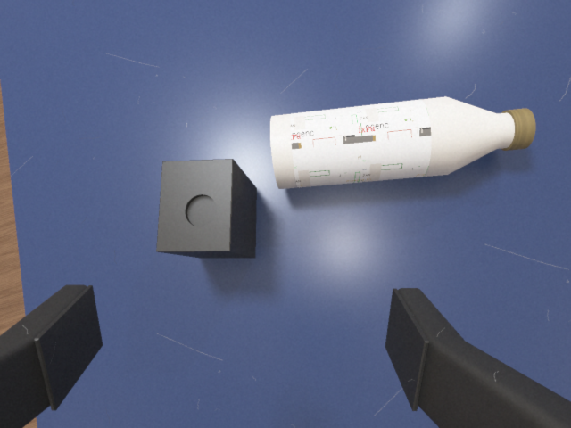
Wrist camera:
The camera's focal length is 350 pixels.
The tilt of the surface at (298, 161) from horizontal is 36°.
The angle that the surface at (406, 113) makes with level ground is 19°.
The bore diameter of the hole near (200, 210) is 0.02 metres.
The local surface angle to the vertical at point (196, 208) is 90°.
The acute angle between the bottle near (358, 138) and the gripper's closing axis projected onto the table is 4°.
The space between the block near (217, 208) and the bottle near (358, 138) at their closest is 0.02 metres.
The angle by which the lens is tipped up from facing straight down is 12°.
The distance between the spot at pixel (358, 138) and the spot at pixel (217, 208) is 0.11 metres.
